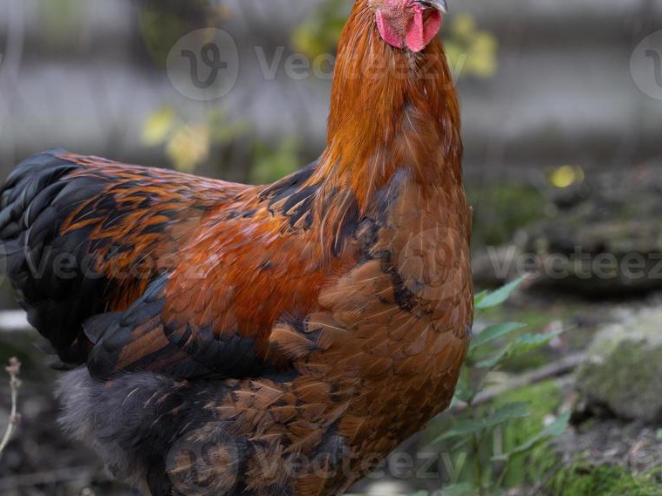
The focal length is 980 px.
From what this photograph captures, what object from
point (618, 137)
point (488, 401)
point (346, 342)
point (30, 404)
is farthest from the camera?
point (618, 137)

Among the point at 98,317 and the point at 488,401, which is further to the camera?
the point at 488,401

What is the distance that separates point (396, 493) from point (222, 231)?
1.78m

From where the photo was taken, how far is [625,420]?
3.96m

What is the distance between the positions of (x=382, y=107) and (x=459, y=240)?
0.47m

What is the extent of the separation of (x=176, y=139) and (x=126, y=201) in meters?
2.71

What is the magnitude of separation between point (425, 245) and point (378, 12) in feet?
2.39

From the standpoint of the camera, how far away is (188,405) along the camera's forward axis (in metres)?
3.03

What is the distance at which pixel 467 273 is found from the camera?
121 inches

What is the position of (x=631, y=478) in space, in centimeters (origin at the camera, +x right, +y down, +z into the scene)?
(102, 79, 346)

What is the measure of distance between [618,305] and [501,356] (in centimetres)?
230

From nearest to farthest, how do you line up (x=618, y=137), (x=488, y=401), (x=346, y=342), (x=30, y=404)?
(x=346, y=342) < (x=488, y=401) < (x=30, y=404) < (x=618, y=137)

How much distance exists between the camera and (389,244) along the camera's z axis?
2927mm

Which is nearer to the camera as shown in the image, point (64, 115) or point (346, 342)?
point (346, 342)

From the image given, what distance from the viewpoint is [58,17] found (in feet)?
2.87

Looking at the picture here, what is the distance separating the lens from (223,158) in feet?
20.9

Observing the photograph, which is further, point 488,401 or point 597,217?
point 597,217

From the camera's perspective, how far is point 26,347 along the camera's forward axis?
222 inches

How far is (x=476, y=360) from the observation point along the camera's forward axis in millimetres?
3539

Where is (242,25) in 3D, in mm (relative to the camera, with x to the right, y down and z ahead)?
(-570, -1428, 6368)

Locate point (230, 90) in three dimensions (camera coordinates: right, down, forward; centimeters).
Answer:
(-65, -102, 637)

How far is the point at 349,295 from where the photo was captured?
9.46ft

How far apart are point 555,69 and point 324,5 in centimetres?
158
